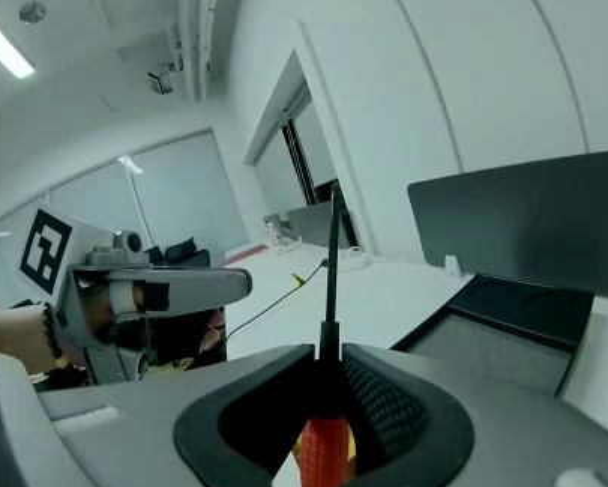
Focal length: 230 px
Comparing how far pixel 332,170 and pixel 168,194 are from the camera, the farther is pixel 168,194.
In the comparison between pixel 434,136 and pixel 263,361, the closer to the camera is pixel 263,361.
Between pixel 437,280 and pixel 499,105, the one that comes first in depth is pixel 499,105.
